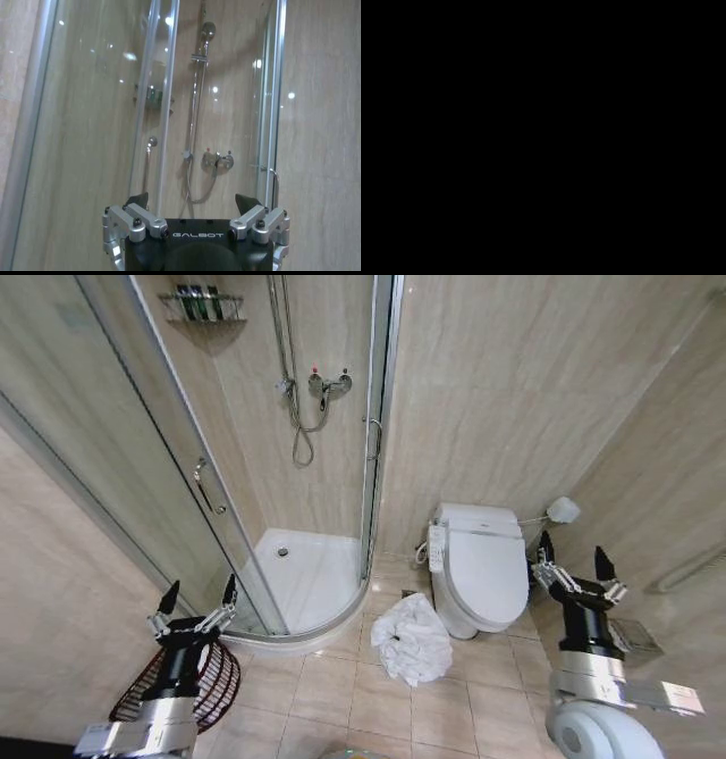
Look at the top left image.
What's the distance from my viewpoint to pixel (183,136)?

Around 120.8 cm.

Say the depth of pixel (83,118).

Around 76.3 cm.

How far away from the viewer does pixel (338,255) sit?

Around 97.6 cm.

